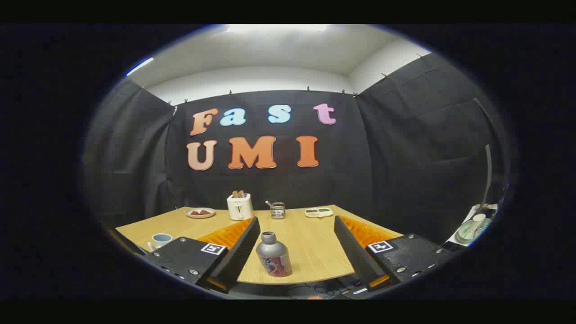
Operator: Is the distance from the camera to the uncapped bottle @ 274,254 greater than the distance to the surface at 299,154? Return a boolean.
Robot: False
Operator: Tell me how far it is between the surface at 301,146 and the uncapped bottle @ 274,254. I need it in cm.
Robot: 102.8 cm or so.
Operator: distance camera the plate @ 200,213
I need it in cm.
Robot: About 86.2 cm.
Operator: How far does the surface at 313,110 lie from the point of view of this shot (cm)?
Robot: It's roughly 126.3 cm from the lens.
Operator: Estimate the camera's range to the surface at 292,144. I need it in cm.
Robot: 119.6 cm from the camera.
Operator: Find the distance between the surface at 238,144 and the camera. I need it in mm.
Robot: I'd say 1140 mm.
